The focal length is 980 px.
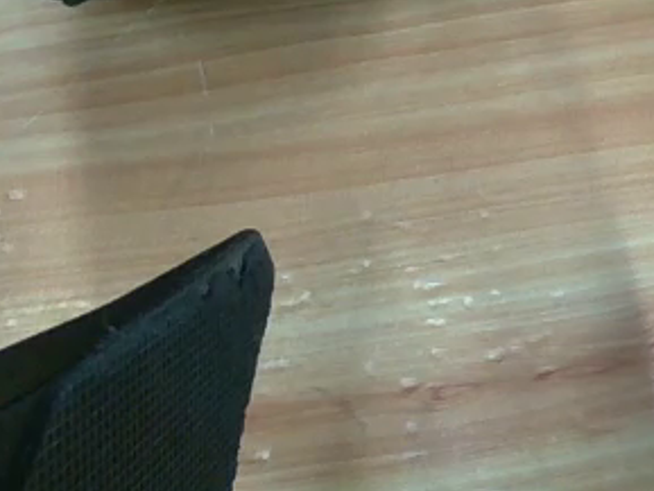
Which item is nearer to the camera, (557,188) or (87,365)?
(87,365)

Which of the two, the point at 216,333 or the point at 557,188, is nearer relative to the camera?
the point at 216,333

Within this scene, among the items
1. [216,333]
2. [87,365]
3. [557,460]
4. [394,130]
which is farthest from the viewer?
[394,130]

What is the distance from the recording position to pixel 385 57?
8.72 inches

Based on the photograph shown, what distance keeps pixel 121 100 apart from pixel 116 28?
0.69 inches

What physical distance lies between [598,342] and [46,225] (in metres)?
0.11

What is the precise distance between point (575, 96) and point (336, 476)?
9.7cm

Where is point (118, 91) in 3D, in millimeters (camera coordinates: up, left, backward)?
(33, 43, -220)

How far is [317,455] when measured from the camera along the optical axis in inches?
7.67

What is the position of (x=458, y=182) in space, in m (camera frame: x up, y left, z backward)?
(0.014, -0.029, -0.211)

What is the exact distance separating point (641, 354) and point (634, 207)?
0.03 metres

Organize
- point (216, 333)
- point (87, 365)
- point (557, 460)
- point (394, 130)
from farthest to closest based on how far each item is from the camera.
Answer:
point (394, 130) → point (557, 460) → point (216, 333) → point (87, 365)

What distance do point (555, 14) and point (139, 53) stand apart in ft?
0.31

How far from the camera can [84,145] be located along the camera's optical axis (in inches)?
8.53

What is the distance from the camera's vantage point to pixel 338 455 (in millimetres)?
195

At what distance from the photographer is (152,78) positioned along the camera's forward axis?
0.726 ft

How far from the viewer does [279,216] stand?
0.690ft

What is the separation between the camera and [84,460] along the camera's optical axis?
0.10m

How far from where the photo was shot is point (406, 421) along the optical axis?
196 mm

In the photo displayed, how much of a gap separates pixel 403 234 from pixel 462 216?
0.01 metres

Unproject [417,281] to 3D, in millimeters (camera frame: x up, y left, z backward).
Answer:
(-7, -19, -205)

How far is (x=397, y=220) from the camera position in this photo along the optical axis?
0.686ft

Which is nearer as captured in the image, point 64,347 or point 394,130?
point 64,347
